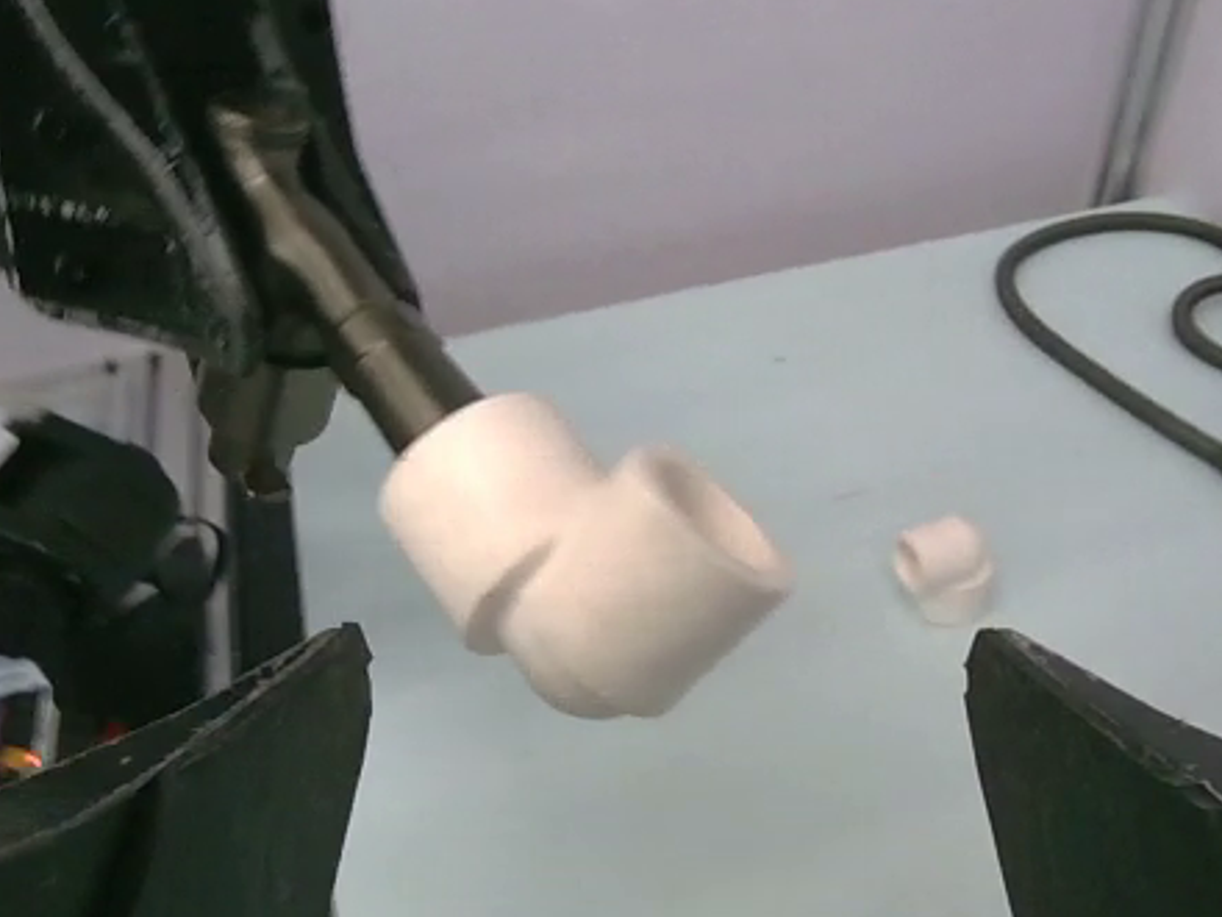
**Rebuilding this photo as paper cutout layers, should the small white fitting seen at (945, 565) be placed behind the white elbow fitting seen at (617, 579)?
A) yes
B) no**
A

**Interpolating halfway from the white elbow fitting seen at (617, 579) toward the small white fitting seen at (945, 565), is the new point to the left or right of where you started?
A) right
B) left**
A

**Is the small white fitting seen at (945, 565) closer to the right or left edge of the photo?
A) left
B) right**
B

